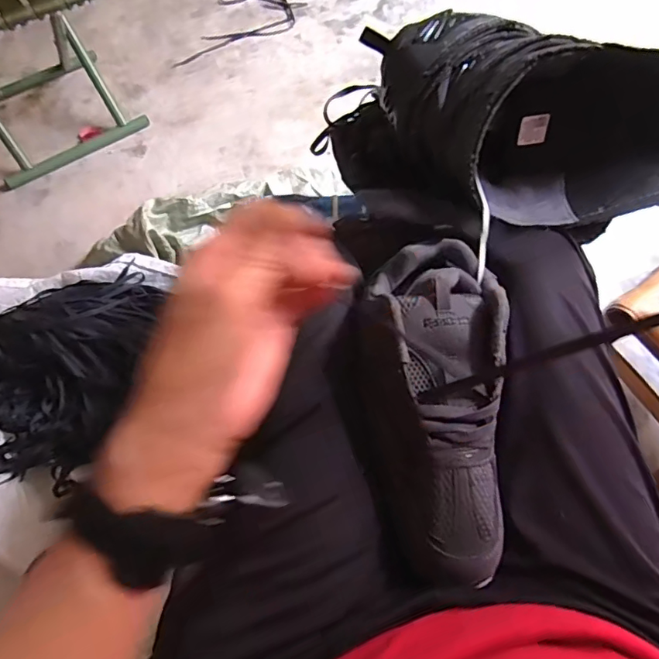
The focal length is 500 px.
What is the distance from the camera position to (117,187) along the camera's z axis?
1.022 m

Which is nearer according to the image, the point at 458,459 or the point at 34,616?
the point at 34,616

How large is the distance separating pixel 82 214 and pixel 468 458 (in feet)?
3.031

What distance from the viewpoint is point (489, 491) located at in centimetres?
34.6

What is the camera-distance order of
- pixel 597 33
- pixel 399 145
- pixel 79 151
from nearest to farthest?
1. pixel 399 145
2. pixel 79 151
3. pixel 597 33

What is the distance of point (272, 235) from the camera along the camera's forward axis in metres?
0.247

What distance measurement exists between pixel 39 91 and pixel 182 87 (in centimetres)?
30.9

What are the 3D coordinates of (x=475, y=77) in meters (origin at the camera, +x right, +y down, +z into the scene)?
(0.122, -0.210, 0.398)

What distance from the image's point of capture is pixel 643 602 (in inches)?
13.00

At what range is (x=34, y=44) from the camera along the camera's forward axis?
3.828 feet

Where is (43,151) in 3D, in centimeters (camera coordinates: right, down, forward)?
(-59.6, -37.4, 103.4)

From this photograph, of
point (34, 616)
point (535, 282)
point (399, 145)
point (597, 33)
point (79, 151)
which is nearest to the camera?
point (34, 616)

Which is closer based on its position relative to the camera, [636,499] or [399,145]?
[636,499]

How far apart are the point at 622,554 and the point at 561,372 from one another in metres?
0.127

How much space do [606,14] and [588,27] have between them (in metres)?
0.061

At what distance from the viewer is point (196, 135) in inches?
42.17

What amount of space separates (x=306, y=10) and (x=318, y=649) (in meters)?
1.384

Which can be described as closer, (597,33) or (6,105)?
(6,105)

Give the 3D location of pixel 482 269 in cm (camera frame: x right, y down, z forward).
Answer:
(12.9, -5.0, 41.1)

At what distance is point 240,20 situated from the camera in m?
1.206

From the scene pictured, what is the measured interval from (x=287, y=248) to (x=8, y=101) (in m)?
1.162

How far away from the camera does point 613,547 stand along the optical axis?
34.2 cm

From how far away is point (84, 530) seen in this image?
0.214m
